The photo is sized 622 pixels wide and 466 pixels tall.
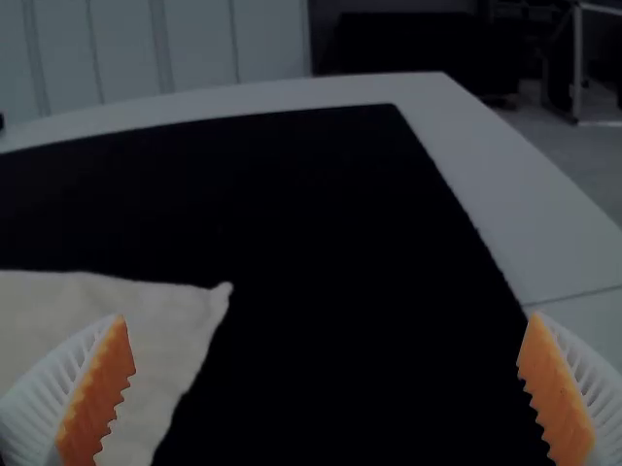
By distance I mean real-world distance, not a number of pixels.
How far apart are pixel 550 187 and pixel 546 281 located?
203 mm

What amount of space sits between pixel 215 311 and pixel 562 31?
3113 mm

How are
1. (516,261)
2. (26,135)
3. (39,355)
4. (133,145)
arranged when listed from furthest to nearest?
1. (26,135)
2. (133,145)
3. (516,261)
4. (39,355)

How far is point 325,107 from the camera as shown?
86.1cm

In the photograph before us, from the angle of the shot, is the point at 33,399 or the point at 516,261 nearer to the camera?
the point at 33,399

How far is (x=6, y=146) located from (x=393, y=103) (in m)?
0.757

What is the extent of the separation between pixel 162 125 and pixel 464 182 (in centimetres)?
50.2

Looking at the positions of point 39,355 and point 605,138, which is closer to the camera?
point 39,355

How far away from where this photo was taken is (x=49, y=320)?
41.2 cm

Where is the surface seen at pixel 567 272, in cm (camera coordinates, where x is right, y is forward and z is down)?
(23.2, 45.1, 2.7)

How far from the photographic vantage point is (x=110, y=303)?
1.414ft

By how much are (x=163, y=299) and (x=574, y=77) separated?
3045 mm

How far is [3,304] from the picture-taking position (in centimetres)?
43.3

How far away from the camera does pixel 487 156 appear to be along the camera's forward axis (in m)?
0.681

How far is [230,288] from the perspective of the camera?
43.5 centimetres

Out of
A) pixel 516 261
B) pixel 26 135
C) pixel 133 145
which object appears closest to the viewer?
pixel 516 261

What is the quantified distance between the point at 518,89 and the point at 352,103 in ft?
8.967

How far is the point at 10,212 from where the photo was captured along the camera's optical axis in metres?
0.607

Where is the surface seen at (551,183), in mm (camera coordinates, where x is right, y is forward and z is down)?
(290, 608, -73)

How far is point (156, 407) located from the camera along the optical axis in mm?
332

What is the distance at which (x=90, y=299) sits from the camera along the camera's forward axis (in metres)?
0.431

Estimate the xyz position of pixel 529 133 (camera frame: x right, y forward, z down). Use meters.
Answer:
(1.215, 2.827, -0.632)

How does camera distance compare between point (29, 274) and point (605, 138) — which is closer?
point (29, 274)
